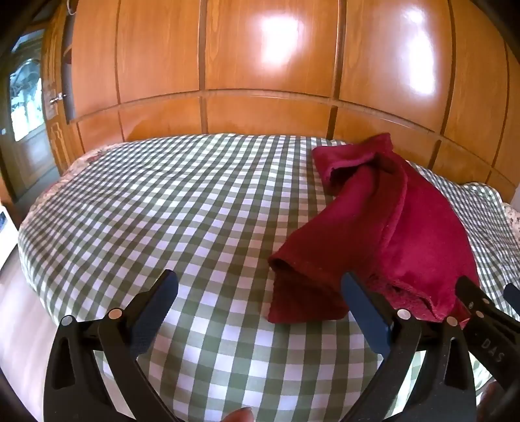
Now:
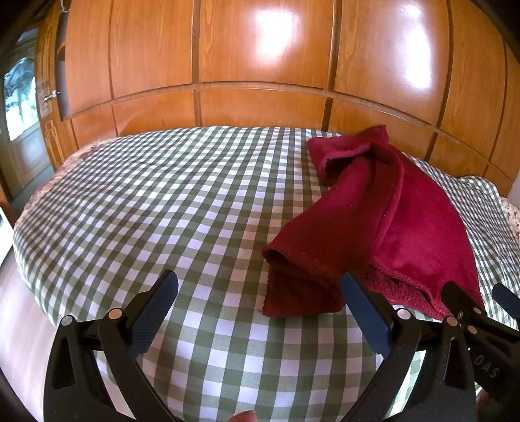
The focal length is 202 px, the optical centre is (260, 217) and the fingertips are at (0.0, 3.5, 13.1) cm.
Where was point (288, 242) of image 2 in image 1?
[293, 252]
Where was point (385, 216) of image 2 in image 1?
[388, 226]
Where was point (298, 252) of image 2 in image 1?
[303, 261]
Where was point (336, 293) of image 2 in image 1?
[339, 301]
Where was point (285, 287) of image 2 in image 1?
[290, 294]
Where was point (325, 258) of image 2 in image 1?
[329, 267]
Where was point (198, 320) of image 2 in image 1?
[205, 326]
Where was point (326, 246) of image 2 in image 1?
[331, 255]
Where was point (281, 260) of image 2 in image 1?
[286, 269]
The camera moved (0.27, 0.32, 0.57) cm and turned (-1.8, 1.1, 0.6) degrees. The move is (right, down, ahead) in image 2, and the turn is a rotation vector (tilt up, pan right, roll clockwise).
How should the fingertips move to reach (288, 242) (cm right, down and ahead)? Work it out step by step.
Same point in image 1: (293, 252)
Lens distortion: small
With the camera's turn undone = (293, 252) rotated by (1.8, -1.1, -0.6) degrees = (289, 245)
Disparity in y = 245 - 242 = 3 px, too small to triangulate
Depth by eye ≈ 16.0 cm
Right of the camera = (x - centre x) * depth / focal length = (288 - 260) * 16.0 / 202 = 2.2 cm
Down from the camera = (y - centre y) * depth / focal length = (242 - 217) * 16.0 / 202 = 2.0 cm
Offset = (right, down, depth) - fingertips = (2.2, 2.0, 16.0) - (0.0, 3.5, 13.1) = (2.2, -1.5, 2.9) cm
Would the fingertips close on that exact spot? no
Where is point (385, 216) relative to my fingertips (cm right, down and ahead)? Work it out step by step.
Same point in image 1: (388, 226)
Lens distortion: too large to triangulate
Depth by eye ≈ 16.2 cm
Right of the camera ≈ 11.8 cm
Down from the camera ≈ -0.1 cm
Offset = (right, down, depth) - fingertips = (11.8, -0.1, 16.2) - (0.0, 3.5, 13.1) = (11.8, -3.6, 3.1) cm
Would the fingertips close on that exact spot? no
